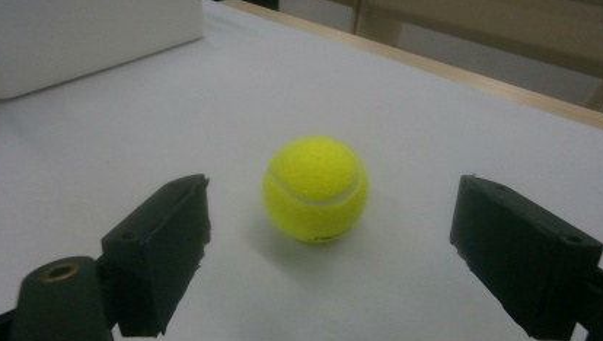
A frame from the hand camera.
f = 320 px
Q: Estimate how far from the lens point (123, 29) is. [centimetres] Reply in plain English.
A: From the viewpoint of this photo, point (123, 29) is 36.7cm away.
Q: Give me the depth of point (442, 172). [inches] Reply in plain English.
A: The range from the camera to point (442, 172) is 10.8in.
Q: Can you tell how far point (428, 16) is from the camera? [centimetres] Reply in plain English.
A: Point (428, 16) lies at roughly 154.5cm from the camera.
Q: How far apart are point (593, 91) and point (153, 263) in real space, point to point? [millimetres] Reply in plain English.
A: A string stretched from point (593, 91) to point (153, 263) would measure 1816mm.
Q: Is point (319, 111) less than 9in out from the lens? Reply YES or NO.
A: NO
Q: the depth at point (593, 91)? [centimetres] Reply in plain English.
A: Point (593, 91) has a depth from the camera of 132.6cm.
